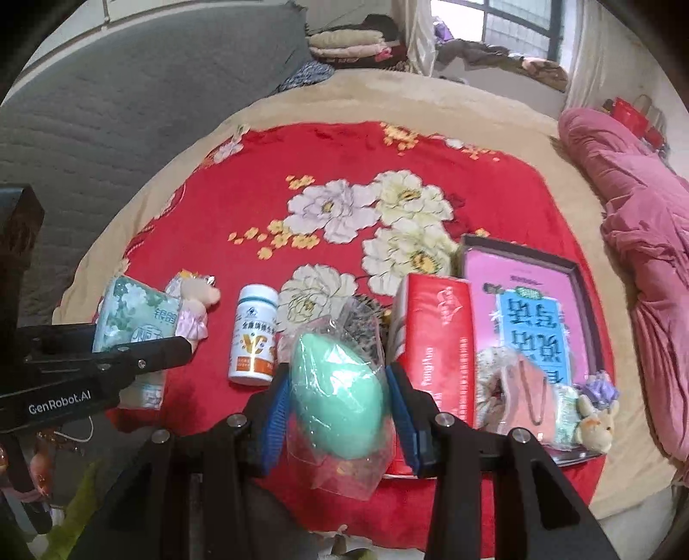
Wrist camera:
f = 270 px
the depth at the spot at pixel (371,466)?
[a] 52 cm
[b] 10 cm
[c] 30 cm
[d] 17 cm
[b]
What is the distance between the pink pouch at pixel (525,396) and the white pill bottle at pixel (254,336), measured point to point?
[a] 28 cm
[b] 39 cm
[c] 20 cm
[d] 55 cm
[a]
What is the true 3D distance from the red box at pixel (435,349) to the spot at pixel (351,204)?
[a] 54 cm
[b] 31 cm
[b]
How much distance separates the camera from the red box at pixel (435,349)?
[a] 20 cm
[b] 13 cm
[a]
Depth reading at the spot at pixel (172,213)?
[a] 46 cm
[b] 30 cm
[a]
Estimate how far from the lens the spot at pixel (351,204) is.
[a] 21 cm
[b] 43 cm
[b]
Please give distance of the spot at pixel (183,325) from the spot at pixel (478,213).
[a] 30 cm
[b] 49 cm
[b]
